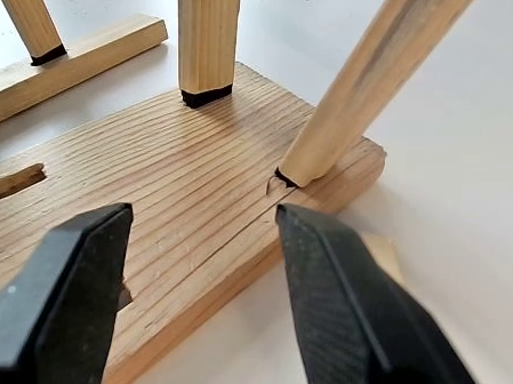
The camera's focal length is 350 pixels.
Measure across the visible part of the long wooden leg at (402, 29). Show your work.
True span ≈ 2.3 cm
Opposite edges: (379, 11), (430, 51)
Apparent span = √((430 − 379)² + (51 − 11)²) = 65 px
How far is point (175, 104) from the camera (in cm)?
22.2
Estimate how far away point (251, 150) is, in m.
0.20
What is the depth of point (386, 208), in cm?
20.4
